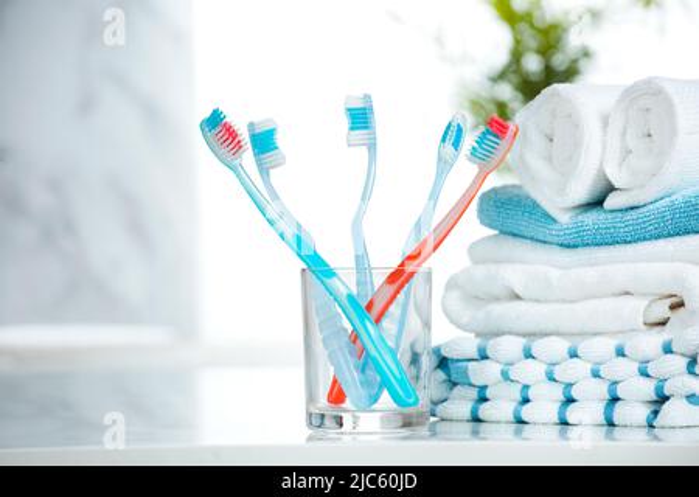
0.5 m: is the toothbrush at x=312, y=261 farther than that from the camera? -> Yep
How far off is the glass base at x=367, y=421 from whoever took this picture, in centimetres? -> 91 cm
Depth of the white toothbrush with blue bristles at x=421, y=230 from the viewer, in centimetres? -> 94 cm
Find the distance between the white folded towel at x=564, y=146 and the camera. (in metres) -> 1.04 m
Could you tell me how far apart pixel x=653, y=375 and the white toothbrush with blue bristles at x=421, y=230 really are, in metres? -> 0.14 m
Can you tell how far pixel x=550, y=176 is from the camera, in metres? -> 1.04 m
